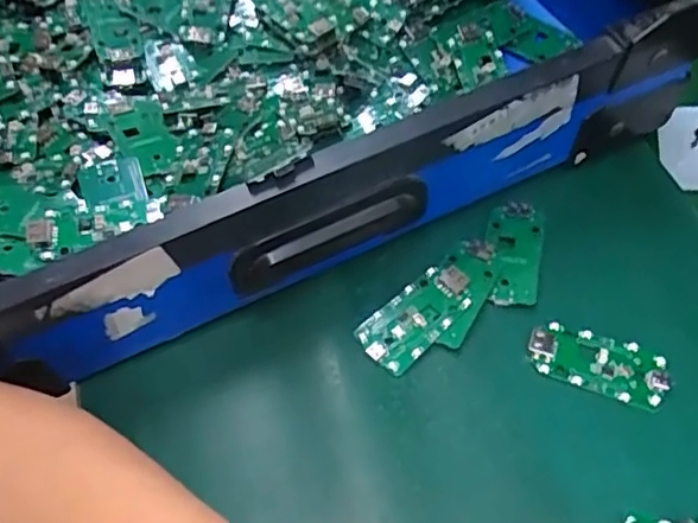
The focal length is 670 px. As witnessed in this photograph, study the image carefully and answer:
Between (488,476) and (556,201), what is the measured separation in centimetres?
16.4

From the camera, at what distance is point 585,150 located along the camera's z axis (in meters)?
0.39

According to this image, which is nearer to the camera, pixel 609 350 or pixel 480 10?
pixel 609 350

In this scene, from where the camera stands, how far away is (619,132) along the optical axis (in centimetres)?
38.7

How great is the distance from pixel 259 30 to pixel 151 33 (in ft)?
0.23

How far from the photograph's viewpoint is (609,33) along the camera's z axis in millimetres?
330

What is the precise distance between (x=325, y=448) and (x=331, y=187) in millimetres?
121

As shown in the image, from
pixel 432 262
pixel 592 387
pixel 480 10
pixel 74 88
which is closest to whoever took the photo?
pixel 592 387

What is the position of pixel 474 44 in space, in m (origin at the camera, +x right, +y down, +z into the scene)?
(0.078, -0.135, 0.427)

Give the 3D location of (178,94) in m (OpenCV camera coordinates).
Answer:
(-0.102, -0.100, 0.398)

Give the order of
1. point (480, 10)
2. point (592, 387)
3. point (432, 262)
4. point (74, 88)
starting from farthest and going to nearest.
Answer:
point (480, 10)
point (74, 88)
point (432, 262)
point (592, 387)

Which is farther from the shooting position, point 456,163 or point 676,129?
point 676,129

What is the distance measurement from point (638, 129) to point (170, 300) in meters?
0.28

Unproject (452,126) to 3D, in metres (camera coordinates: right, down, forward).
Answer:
(0.047, -0.062, 0.312)

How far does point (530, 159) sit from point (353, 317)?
13.1 centimetres

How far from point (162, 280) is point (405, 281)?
0.409ft

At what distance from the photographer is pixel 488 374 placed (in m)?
0.33

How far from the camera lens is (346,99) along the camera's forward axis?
0.39 metres

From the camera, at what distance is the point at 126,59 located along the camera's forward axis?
410mm

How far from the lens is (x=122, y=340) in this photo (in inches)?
12.53

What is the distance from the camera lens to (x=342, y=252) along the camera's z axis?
0.34m

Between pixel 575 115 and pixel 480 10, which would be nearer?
pixel 575 115

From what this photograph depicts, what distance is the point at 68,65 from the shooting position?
0.40 metres
